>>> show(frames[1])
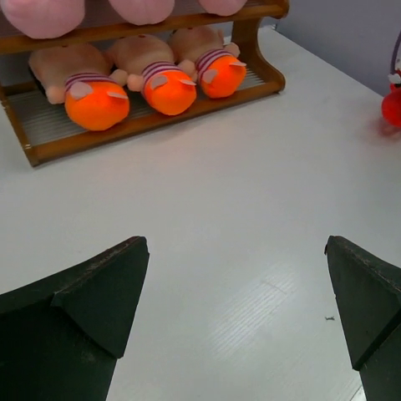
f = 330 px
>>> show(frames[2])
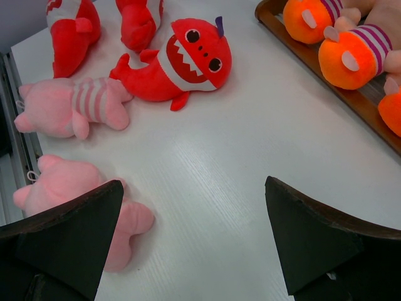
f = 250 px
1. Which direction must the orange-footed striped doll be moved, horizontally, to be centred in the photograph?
left
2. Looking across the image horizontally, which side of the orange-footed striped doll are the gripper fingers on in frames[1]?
right
